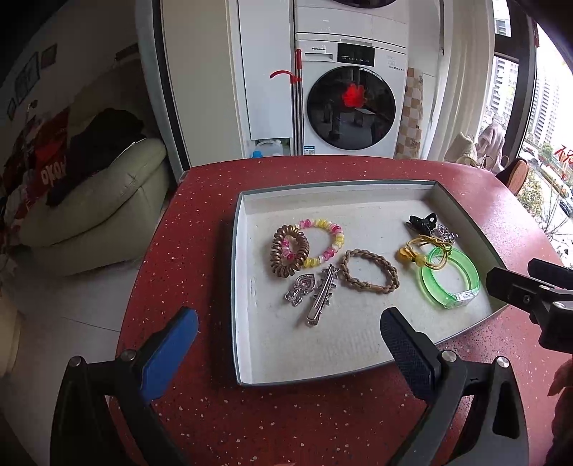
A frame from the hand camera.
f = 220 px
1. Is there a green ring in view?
Yes, there is a green ring on the right side of the tray.
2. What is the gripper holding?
The gripper does not appear to be holding anything.
3. I want the one farther from the camera, the point at (302, 289) or the washing machine at (350, 89). Tell me briefly.
I think the washing machine.
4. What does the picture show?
A shallow tray of bracelets and other small accessories sits on a red speckled table, with black gripper parts in the foreground and a front-loading laundry machine behind.
